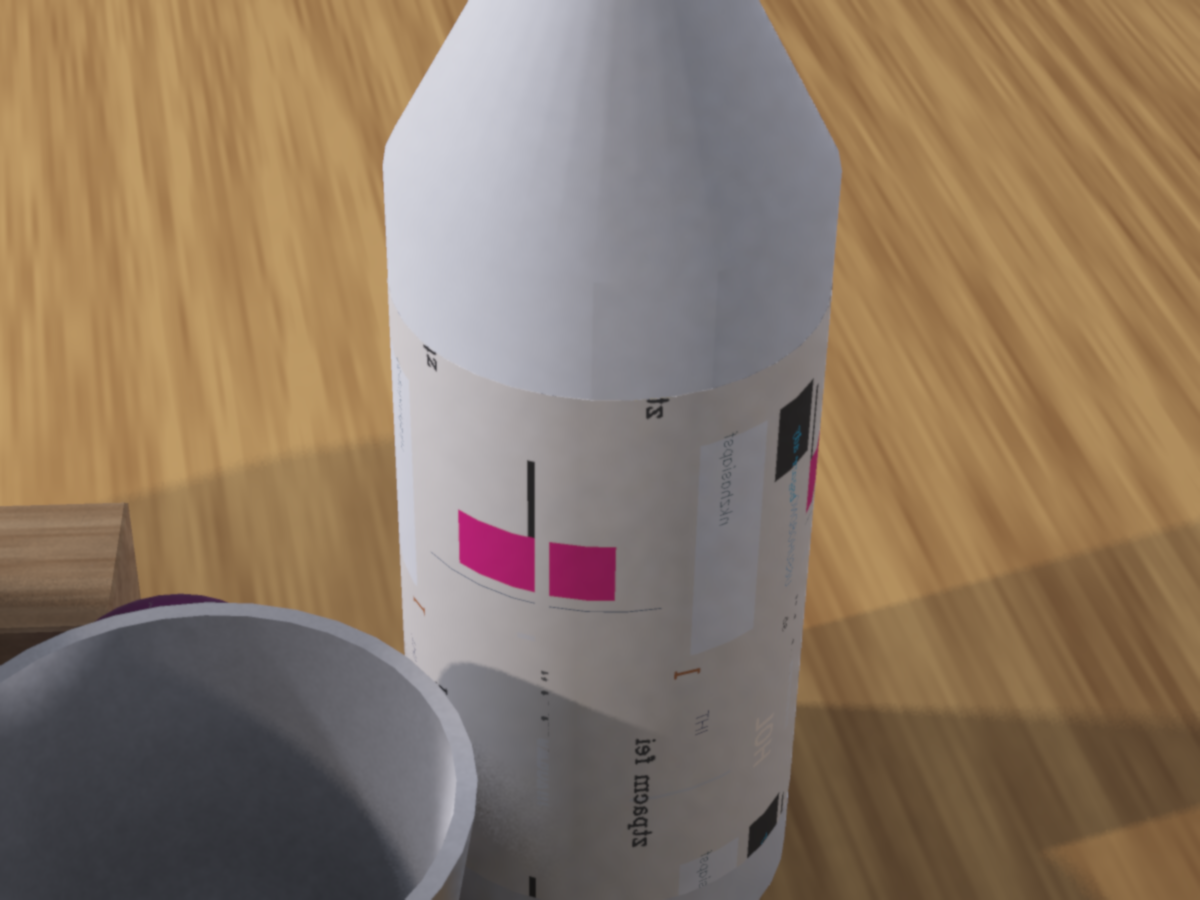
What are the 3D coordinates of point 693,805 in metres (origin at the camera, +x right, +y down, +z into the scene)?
(0.016, 0.060, 0.404)

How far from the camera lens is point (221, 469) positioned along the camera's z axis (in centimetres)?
53.7

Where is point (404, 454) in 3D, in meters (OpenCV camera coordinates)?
(-0.031, 0.001, 0.383)

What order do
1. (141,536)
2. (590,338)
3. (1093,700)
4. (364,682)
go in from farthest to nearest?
1. (141,536)
2. (1093,700)
3. (364,682)
4. (590,338)

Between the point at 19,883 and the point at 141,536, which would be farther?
the point at 141,536

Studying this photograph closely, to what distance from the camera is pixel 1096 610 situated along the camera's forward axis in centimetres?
50.2

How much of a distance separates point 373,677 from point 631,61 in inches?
4.02

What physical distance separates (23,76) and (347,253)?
13.6 centimetres

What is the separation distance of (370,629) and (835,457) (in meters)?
0.118

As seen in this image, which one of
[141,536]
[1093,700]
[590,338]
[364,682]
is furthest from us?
[141,536]

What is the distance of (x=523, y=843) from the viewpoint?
0.409 metres

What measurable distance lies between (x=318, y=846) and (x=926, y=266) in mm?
280

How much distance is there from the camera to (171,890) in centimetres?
39.2

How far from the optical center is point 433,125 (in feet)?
1.145

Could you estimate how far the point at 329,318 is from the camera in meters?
0.586

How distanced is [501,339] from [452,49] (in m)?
0.043

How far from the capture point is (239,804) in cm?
38.6

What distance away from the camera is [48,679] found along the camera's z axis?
36.3 cm

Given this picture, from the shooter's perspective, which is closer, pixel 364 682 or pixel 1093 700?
pixel 364 682

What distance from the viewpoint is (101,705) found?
0.371 m

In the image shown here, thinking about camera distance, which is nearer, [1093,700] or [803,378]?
[803,378]

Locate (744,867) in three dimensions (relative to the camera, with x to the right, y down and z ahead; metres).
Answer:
(0.026, 0.074, 0.425)

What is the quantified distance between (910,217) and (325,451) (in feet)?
0.585
